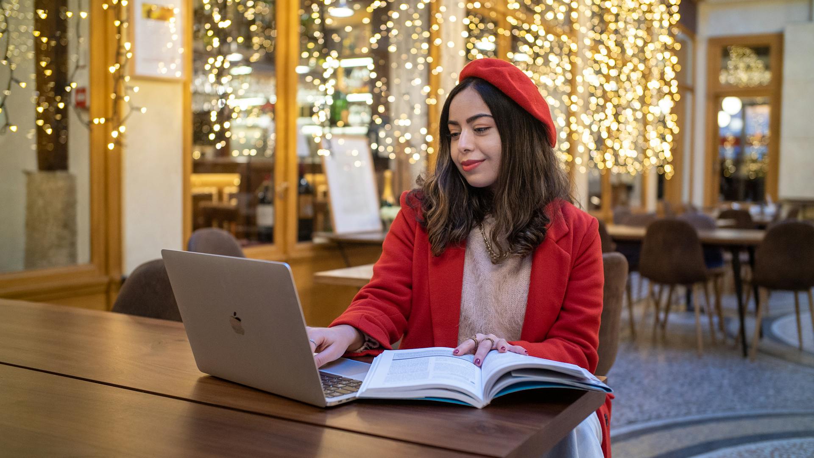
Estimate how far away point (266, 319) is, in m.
1.145
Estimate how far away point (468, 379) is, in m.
1.134
